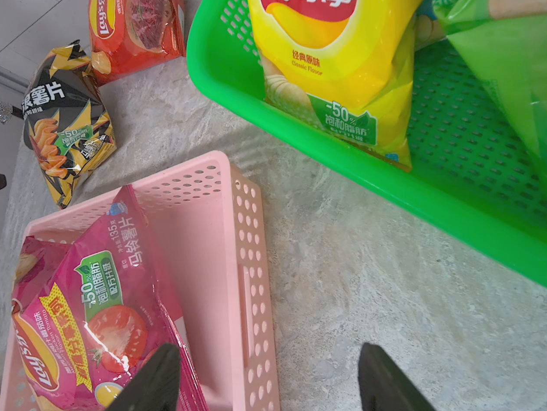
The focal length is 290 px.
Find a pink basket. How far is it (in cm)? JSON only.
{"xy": [201, 202], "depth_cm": 34.8}
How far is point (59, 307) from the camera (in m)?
0.268
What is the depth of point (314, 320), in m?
0.268
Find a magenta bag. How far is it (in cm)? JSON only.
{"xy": [96, 312], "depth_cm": 26.6}
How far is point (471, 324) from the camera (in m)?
0.214
